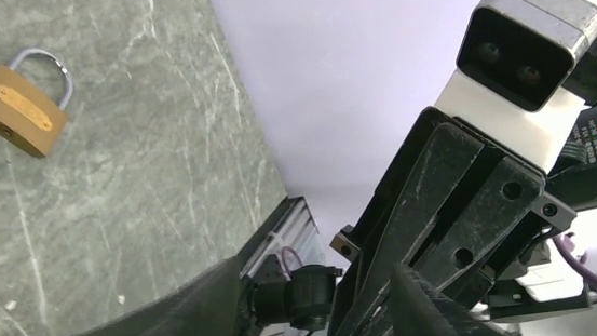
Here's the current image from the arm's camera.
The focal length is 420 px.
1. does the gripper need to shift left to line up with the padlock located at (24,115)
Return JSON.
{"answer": true}
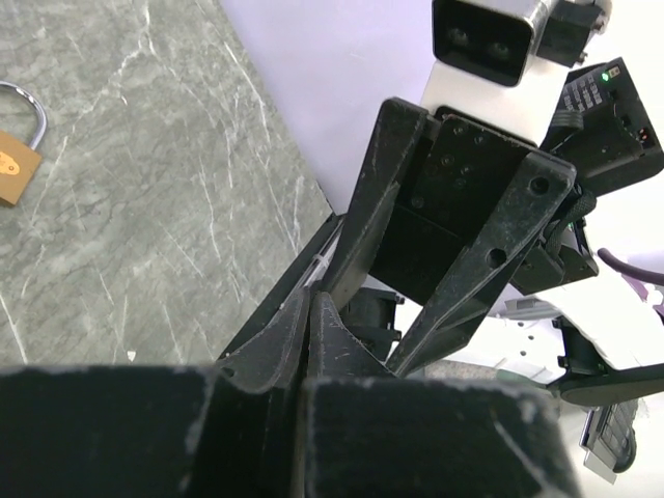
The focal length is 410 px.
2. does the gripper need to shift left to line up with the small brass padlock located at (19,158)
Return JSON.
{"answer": true}
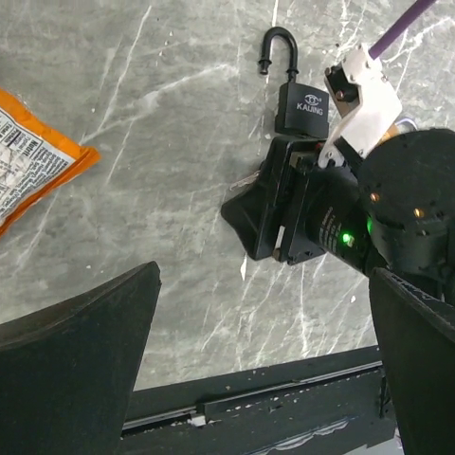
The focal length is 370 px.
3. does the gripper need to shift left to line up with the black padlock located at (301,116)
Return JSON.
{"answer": false}
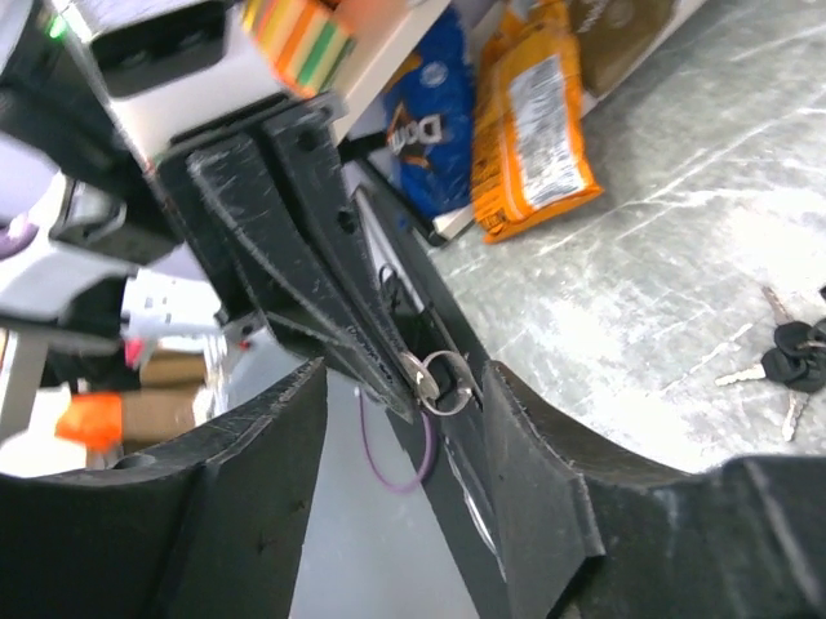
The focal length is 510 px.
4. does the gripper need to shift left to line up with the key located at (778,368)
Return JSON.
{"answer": false}
